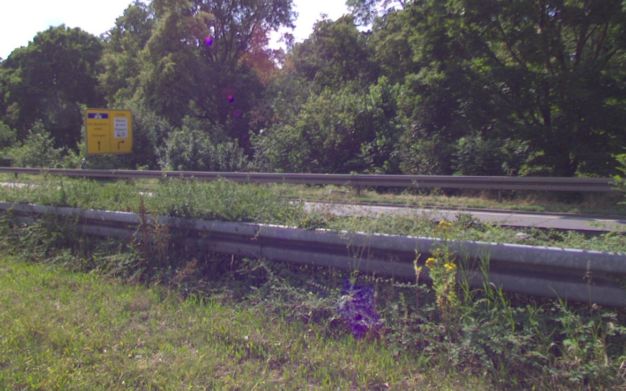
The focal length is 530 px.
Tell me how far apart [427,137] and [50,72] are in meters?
55.4

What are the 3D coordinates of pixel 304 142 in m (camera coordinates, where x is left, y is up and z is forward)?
(0.44, 2.33, 24.22)

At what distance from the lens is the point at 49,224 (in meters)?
6.38

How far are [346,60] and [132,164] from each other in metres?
21.7

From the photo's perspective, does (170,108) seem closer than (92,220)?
No

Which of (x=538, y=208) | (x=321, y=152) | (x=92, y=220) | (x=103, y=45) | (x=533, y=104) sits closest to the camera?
(x=92, y=220)

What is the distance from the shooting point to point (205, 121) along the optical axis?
4425 centimetres

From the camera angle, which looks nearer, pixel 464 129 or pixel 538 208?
pixel 538 208

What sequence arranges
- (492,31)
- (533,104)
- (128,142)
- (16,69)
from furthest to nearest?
1. (16,69)
2. (128,142)
3. (533,104)
4. (492,31)

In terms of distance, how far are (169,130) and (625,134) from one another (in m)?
20.0

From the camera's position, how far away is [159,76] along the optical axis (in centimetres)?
3067

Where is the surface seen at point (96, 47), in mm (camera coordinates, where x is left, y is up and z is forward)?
(26668, 17773, 62484)

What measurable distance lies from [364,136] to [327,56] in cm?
2450

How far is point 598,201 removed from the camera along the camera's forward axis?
45.2 ft

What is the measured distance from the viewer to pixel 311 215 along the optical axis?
458 cm

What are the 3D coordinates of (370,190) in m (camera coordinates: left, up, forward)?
(-2.03, 0.20, 19.89)

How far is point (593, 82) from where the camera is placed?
1526 cm

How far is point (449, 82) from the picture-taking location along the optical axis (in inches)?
676

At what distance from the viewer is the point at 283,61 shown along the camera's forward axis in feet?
209

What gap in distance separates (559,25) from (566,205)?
20.8 feet

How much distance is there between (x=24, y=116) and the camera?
203 ft

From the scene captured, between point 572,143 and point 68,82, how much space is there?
5873 centimetres

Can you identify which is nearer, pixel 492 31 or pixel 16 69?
pixel 492 31
